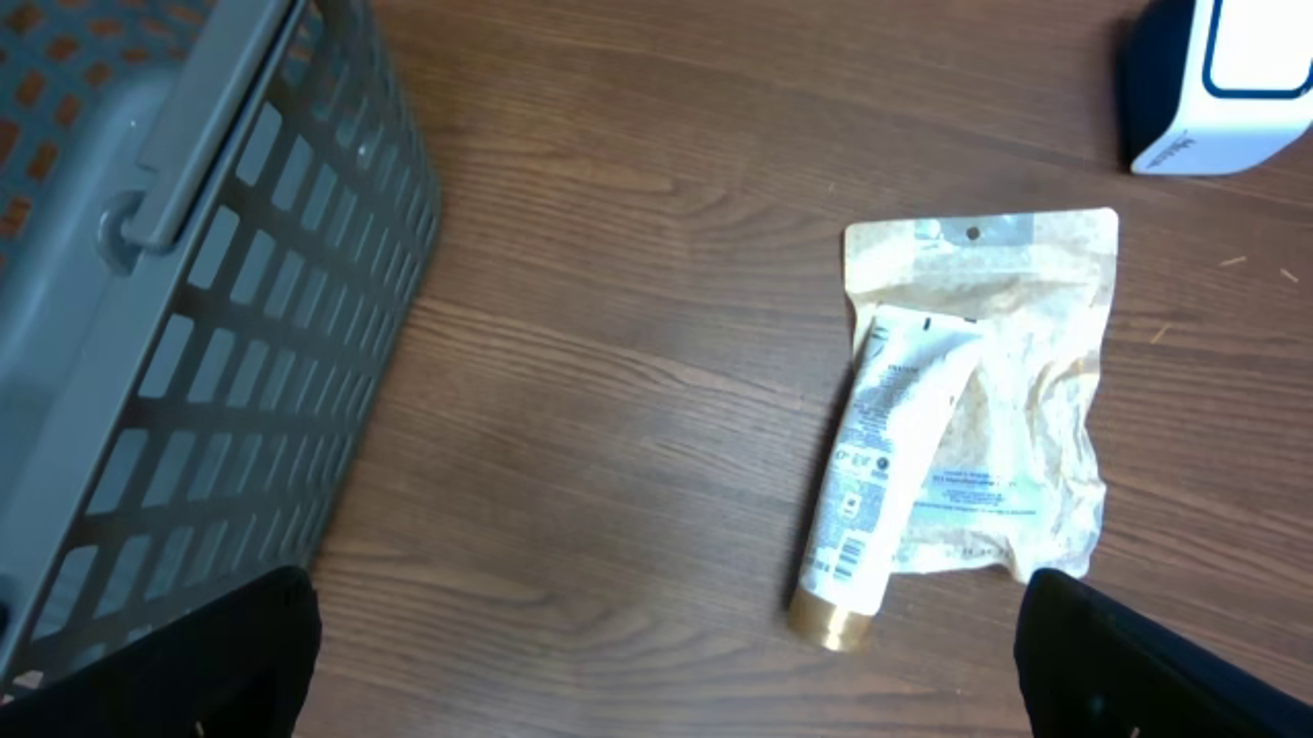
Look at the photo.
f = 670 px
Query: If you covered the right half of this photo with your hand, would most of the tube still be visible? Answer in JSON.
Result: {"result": "no"}
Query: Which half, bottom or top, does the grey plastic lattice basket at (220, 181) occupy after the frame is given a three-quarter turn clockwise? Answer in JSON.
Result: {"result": "bottom"}
